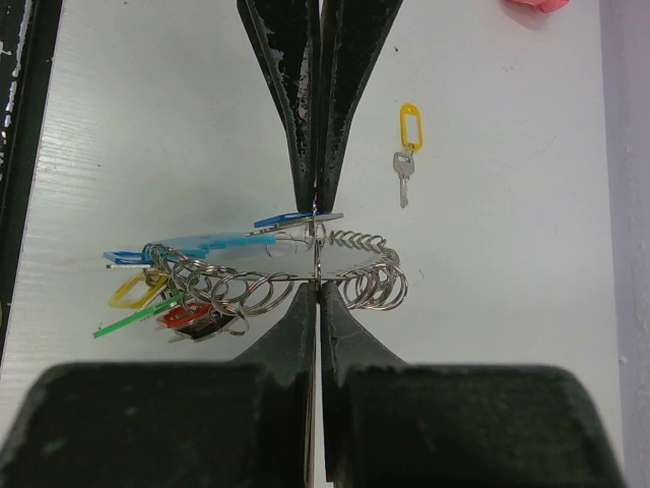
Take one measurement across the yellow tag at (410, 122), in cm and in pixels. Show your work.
Physical span ≈ 4.7 cm
Endpoints: (409, 103), (413, 150)
Apparent span = sqrt((413 - 409)^2 + (150 - 103)^2) = 47 px
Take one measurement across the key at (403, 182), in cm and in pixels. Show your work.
Physical span ≈ 5.3 cm
Endpoints: (403, 153), (403, 207)
Apparent span = 207 - 153 = 54 px
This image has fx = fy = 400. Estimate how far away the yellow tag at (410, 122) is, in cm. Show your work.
Distance from the camera = focal length * physical span / apparent span = 400 * 4.7 / 47 = 40.0 cm
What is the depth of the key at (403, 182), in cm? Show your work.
Distance from the camera = focal length * physical span / apparent span = 400 * 5.3 / 54 = 39.3 cm
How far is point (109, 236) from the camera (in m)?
0.241
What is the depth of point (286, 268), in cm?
29.9
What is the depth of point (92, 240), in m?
0.236
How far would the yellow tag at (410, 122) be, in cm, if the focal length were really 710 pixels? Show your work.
Distance from the camera = focal length * physical span / apparent span = 710 * 4.7 / 47 = 71.0 cm
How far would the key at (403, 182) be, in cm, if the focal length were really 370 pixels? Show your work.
Distance from the camera = focal length * physical span / apparent span = 370 * 5.3 / 54 = 36.3 cm
